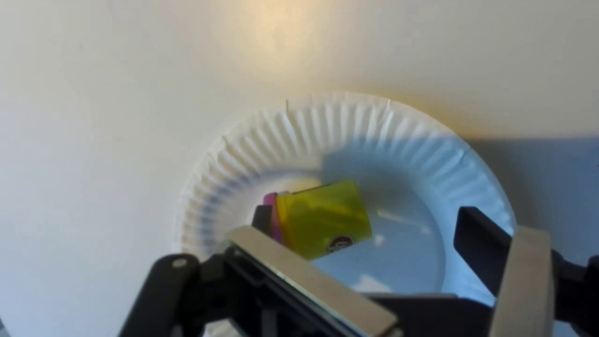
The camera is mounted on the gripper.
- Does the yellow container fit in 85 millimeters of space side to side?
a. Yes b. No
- a.
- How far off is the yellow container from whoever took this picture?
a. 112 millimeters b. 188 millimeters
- b.
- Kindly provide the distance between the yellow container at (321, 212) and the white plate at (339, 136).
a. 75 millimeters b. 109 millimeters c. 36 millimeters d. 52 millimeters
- d.
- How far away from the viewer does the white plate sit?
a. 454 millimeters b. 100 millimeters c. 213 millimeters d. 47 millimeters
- c.
